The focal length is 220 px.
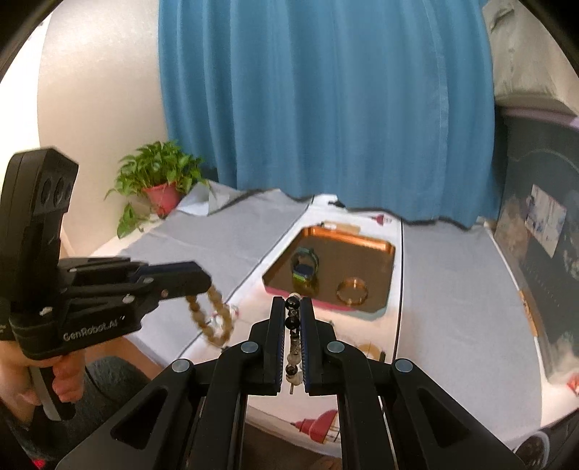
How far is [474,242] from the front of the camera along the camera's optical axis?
509mm

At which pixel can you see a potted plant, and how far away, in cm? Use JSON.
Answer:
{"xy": [159, 181], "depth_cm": 72.0}

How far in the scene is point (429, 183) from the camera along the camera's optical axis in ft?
1.70

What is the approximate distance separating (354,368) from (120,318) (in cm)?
10.6

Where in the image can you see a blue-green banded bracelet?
(306, 269)

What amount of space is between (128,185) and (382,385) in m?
0.81

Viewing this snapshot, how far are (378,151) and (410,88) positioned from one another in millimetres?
220

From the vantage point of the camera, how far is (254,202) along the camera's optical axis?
83.5cm

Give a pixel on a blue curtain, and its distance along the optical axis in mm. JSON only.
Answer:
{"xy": [326, 109], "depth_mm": 612}

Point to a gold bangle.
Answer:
[353,291]

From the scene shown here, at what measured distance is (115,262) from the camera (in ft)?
0.45

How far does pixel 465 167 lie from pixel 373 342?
0.56 metres

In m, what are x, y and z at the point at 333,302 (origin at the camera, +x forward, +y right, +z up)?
(0.398, 0.080, -0.107)

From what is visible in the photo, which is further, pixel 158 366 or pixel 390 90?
pixel 390 90

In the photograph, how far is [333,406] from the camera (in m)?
0.24

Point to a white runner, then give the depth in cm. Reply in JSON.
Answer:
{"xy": [391, 325], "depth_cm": 33.8}

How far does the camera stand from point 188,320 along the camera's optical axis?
14.84 inches

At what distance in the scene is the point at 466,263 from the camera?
0.44m

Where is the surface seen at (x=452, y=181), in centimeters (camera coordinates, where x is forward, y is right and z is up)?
(51.5, 48.4, 18.8)

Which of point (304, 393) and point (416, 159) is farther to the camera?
point (416, 159)

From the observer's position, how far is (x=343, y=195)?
700 millimetres

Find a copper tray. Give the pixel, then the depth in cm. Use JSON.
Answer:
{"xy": [384, 268], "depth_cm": 47.0}
